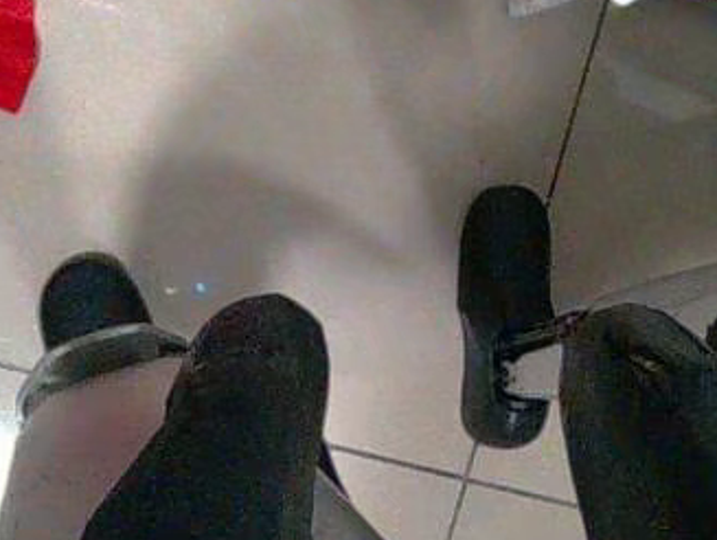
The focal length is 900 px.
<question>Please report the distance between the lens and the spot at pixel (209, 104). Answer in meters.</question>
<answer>0.580m</answer>
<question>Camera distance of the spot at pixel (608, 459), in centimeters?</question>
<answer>8.4cm</answer>
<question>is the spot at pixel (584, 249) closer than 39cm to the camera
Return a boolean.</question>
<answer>false</answer>
